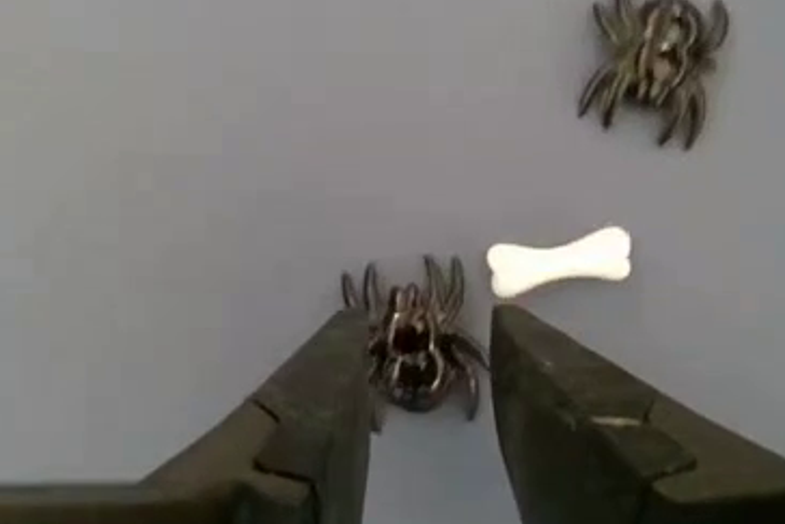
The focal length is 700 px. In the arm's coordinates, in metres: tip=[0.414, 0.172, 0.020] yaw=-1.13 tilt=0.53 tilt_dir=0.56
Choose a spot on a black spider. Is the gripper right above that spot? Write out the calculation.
Black spider: pixel (410, 335)
Spot straight below the gripper: (424, 351)
Gap right in the image ≈ -0.002 m
Gap up in the image ≈ 0.003 m
Image right, in the arm's axes = (cos(yaw), sin(yaw)) = (cos(-1.13), sin(-1.13)) = (0.427, -0.904)
Image up, in the arm's axes = (-sin(yaw), cos(yaw)) = (0.904, 0.427)
Move = gap right * image right + gap up * image up = -0.002 * (0.427, -0.904) + 0.003 * (0.904, 0.427) = (0.002, 0.003) m
Target = tip + move = (0.414, 0.172) + (0.002, 0.003) = (0.416, 0.175) m
Length of the move = sqrt(0.002^2 + 0.003^2) = 0.004 m
Lined up (within 0.02 m)? 0.004 < 0.02, so yes
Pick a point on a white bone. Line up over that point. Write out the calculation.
White bone: pixel (559, 262)
Spot straight below the gripper: (424, 351)
Gap right in the image ≈ 0.025 m
Gap up in the image ≈ 0.016 m
Image right, in the arm's axes = (cos(yaw), sin(yaw)) = (cos(-1.13), sin(-1.13)) = (0.427, -0.904)
Image up, in the arm's axes = (-sin(yaw), cos(yaw)) = (0.904, 0.427)
Move = gap right * image right + gap up * image up = 0.025 * (0.427, -0.904) + 0.016 * (0.904, 0.427) = (0.025, -0.016) m
Target = tip + move = (0.414, 0.172) + (0.025, -0.016) = (0.439, 0.156) m
Length of the move = sqrt(0.025^2 + (-0.016)^2) = 0.030 m
Lined up before the move (within 0.02 m)? 0.030 >= 0.02, so no
